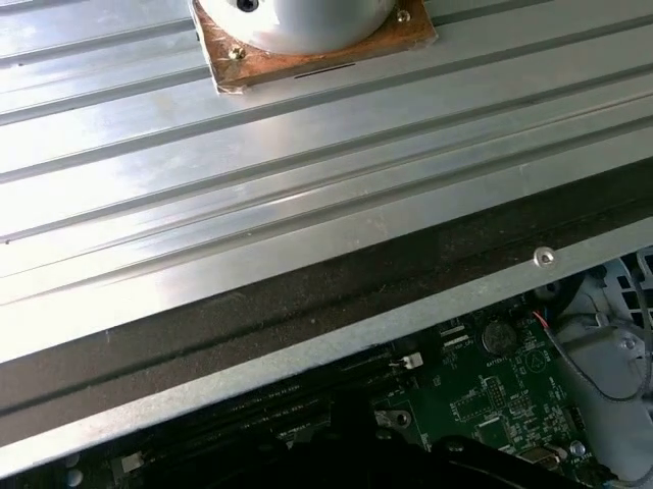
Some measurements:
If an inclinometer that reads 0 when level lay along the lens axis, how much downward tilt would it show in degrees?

77

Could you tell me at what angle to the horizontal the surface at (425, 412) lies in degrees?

1

